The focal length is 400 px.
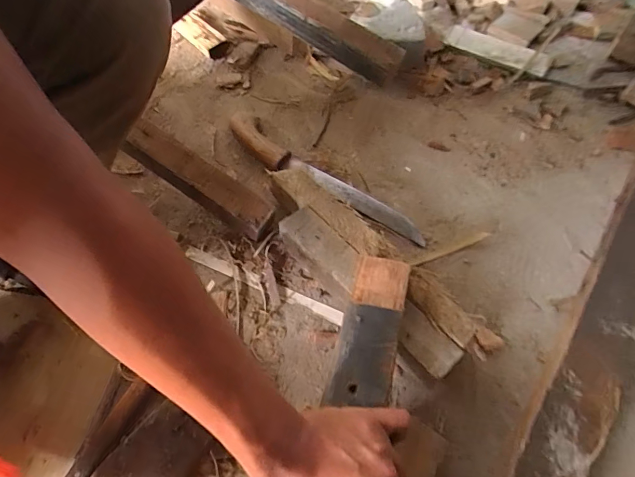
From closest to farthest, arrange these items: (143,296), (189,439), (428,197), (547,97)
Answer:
(143,296)
(189,439)
(428,197)
(547,97)

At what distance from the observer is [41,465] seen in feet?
1.34

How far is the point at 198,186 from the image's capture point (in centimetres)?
50.5

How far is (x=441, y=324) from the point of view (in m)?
0.43

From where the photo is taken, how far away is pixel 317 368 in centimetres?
47.4

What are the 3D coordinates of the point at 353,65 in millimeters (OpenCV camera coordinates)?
(60, -290, 651)

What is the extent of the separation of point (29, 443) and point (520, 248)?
61.6cm

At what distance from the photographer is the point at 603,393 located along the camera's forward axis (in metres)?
0.40

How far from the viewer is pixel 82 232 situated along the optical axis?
0.19 metres

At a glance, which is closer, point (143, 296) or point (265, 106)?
point (143, 296)

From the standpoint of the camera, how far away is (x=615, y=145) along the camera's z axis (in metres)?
0.62

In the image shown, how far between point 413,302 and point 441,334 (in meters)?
0.04

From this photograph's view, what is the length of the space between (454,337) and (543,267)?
193 mm

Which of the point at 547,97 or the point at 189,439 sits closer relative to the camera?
the point at 189,439

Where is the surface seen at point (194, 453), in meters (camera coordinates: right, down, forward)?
(-0.120, 0.207, 0.394)

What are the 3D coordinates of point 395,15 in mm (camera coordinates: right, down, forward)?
(129, -371, 647)

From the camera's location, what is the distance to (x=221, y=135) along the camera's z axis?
639 millimetres

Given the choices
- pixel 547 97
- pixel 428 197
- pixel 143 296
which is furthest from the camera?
pixel 547 97

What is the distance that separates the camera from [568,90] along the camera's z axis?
2.205 ft

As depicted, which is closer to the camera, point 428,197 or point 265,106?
point 428,197

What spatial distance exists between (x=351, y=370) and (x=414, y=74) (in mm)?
534

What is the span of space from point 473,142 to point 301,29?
33.4 cm

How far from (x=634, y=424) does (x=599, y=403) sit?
86mm
